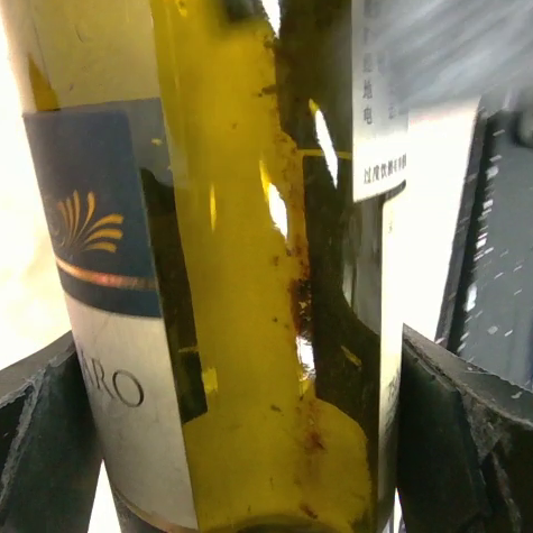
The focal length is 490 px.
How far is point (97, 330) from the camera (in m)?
0.084
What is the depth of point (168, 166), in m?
0.069
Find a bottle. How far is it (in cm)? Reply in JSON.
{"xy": [221, 201], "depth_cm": 7.1}
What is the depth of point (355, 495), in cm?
9.4
